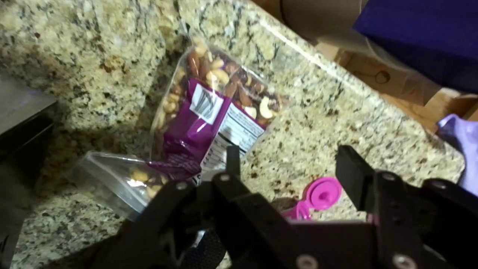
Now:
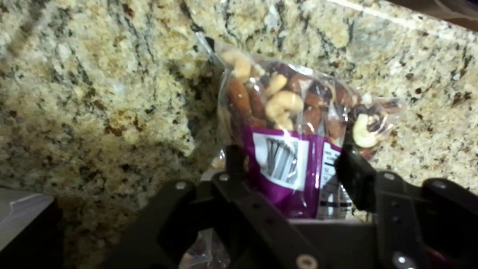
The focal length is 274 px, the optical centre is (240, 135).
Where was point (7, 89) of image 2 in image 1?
[39, 17]
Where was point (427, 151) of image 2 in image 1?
[306, 139]
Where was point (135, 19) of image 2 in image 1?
[141, 1]
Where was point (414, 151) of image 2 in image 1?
[298, 137]
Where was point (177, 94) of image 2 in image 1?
[156, 57]
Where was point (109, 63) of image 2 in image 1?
[116, 23]
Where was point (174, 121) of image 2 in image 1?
[149, 74]
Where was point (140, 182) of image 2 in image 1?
[114, 108]
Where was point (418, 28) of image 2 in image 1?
[315, 63]
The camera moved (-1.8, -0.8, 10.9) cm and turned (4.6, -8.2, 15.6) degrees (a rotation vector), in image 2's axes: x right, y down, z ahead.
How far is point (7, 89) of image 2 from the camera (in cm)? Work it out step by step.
Same point in image 1: (39, 17)
Lens distortion: small
With the camera's turn undone = (39, 17) rotated by (-4.6, 8.2, -15.6) degrees = (79, 98)
Parallax in x = 79 - 7 = 72 px
Pixels from centre = 79 - 240 = -161 px
Depth = (focal length * move right - pixels from centre * move ahead) / parallax = (274 * (-1.8) - (-161) * 10.9) / 72 = (-493.2 - (-1754.9)) / 72 = 1261.7 / 72 = 17.5 cm
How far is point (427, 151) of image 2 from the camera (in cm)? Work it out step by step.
Same point in image 1: (306, 139)
Lens distortion: small
With the camera's turn undone = (306, 139) rotated by (-4.6, 8.2, -15.6) degrees = (351, 137)
Parallax in x = 351 - 427 = -76 px
Pixels from centre = 351 - 240 = 111 px
Depth = (focal length * move right - pixels from centre * move ahead) / parallax = (274 * (-1.8) - 111 * 10.9) / (-76) = (-493.2 - 1209.9) / (-76) = -1703.1 / (-76) = 22.4 cm
